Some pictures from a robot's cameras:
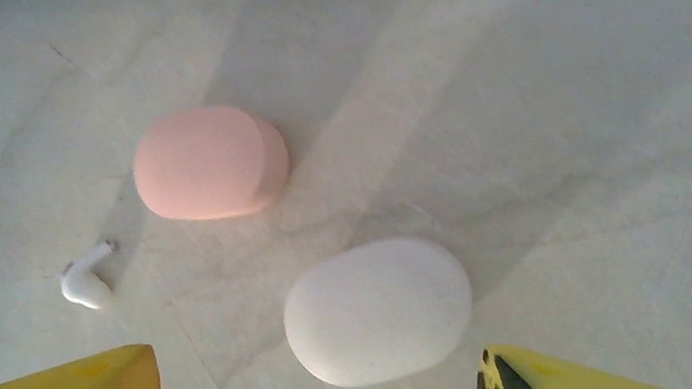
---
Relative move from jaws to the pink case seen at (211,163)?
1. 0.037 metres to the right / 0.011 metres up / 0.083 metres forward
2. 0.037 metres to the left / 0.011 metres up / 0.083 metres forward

2.

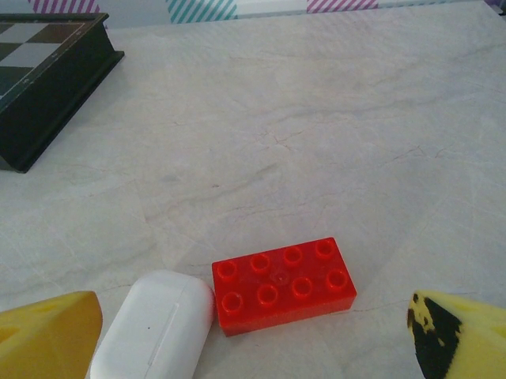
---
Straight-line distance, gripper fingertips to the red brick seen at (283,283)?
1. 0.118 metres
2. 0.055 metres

2.

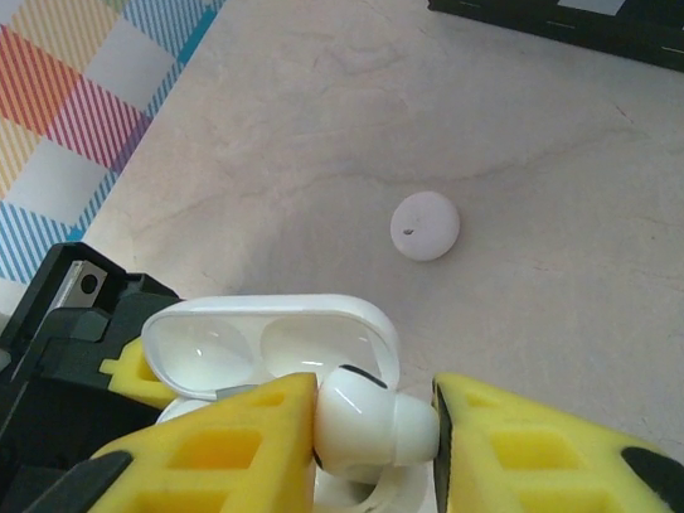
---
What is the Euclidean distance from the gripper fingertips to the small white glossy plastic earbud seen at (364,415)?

0.013 metres.

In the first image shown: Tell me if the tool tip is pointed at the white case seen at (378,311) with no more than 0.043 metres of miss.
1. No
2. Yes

2.

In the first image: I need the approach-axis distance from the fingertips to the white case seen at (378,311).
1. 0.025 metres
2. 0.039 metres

2.

